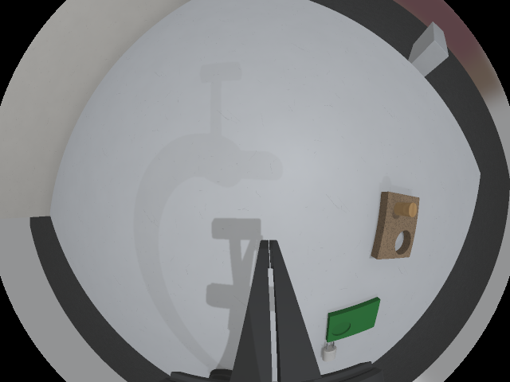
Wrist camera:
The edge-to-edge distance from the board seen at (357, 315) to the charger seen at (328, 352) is 0.6cm.
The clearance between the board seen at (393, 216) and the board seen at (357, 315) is 8.0cm.
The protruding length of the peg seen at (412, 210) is 3.2cm.
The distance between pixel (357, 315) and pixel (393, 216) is 17.4cm.
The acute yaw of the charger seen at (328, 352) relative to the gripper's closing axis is 80°.
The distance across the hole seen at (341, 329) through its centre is 3.6cm.
